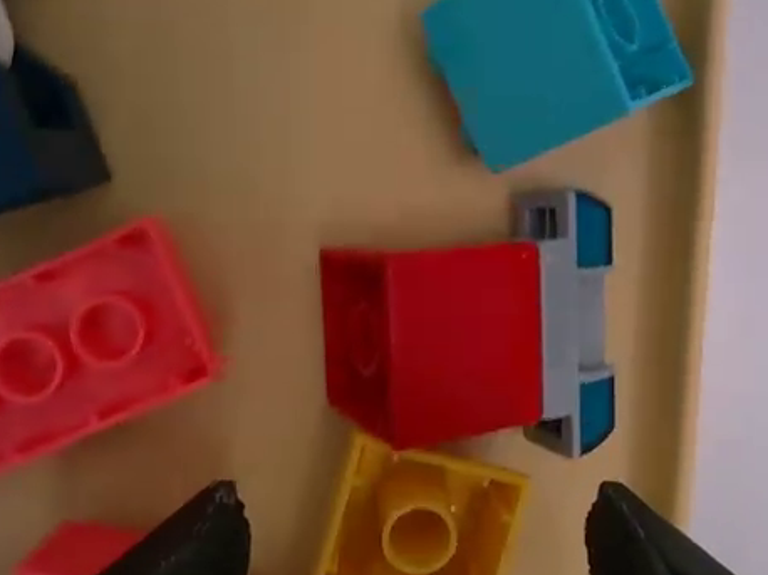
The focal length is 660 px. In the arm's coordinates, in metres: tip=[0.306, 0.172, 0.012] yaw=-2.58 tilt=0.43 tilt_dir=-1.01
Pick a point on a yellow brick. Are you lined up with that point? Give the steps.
Yellow brick: pixel (418, 535)
Going straight down, the gripper lands at: (414, 473)
Gap right in the picture ≈ 0.001 m
Gap up in the picture ≈ -0.012 m
Picture right, in the arm's axes = (cos(yaw), sin(yaw)) = (cos(-2.58), sin(-2.58)) = (-0.846, -0.533)
Picture up, in the arm's axes = (-sin(yaw), cos(yaw)) = (0.533, -0.846)
Move = gap right * picture right + gap up * picture up = 0.001 * (-0.846, -0.533) + (-0.012) * (0.533, -0.846) = (-0.007, 0.010) m
New position = tip + move = (0.306, 0.172) + (-0.007, 0.010) = (0.299, 0.182) m
Length of the move = sqrt((-0.007)^2 + 0.010^2) = 0.012 m
Lined up (within 0.02 m)? 0.012 < 0.02, so yes
